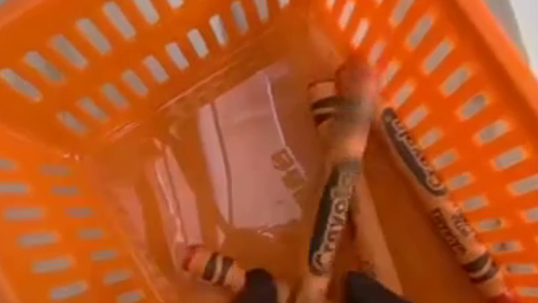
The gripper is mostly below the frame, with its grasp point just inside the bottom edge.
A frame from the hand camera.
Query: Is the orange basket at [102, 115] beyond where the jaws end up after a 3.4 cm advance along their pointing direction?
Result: yep
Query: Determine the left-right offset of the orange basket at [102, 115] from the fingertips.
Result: 2.3 in left
